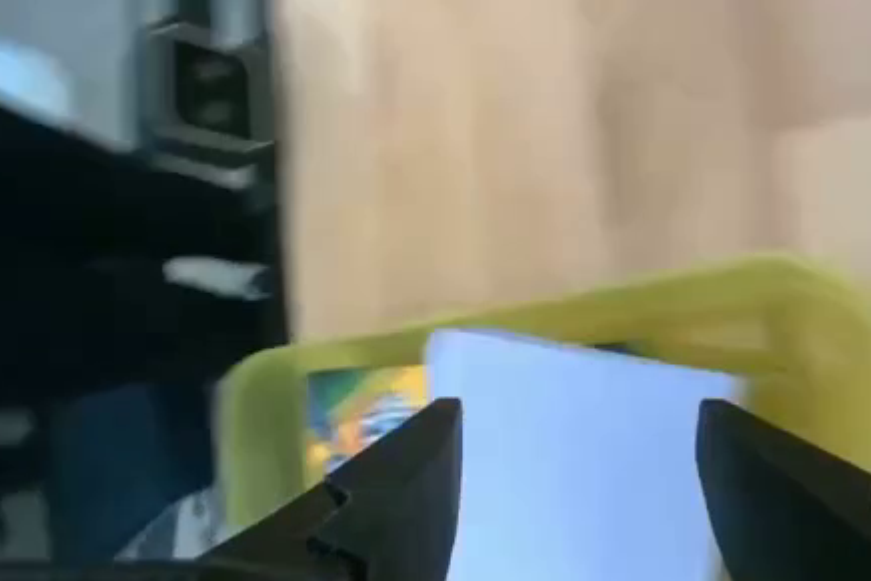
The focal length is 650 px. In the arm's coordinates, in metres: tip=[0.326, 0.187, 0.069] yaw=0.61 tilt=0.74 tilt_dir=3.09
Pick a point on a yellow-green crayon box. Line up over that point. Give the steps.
Yellow-green crayon box: pixel (361, 413)
Spot straight below the gripper: (740, 401)
Error right in the picture ≈ -0.112 m
Error up in the picture ≈ -0.007 m
Picture right, in the arm's axes = (cos(yaw), sin(yaw)) = (cos(0.61), sin(0.61)) = (0.820, 0.573)
Picture up, in the arm's axes = (-sin(yaw), cos(yaw)) = (-0.573, 0.820)
Move = error right * picture right + error up * picture up = -0.112 * (0.820, 0.573) + (-0.007) * (-0.573, 0.820) = (-0.088, -0.070) m
New position = tip + move = (0.326, 0.187) + (-0.088, -0.070) = (0.238, 0.117) m
Distance to move = sqrt((-0.088)^2 + (-0.070)^2) = 0.112 m
Lined up already (within 0.02 m)? 0.112 >= 0.02, so no
